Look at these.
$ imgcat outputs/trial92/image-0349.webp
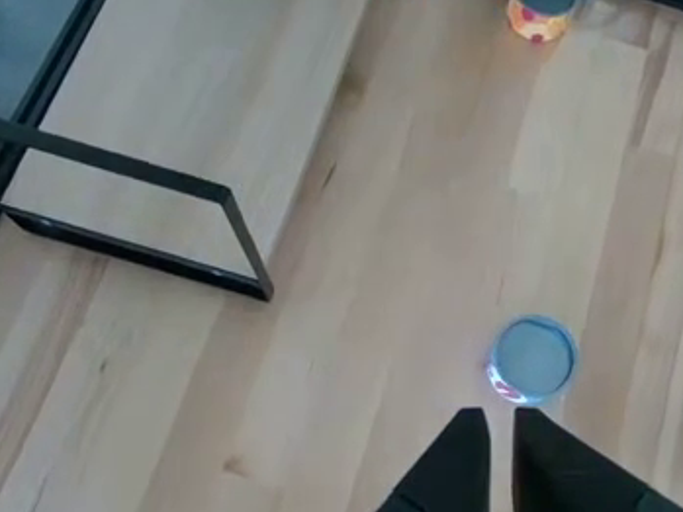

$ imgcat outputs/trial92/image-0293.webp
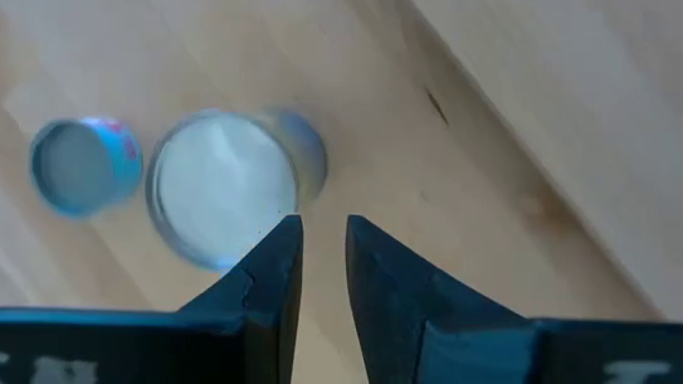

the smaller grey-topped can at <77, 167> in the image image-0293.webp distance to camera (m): 0.268
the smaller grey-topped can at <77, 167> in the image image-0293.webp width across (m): 0.071
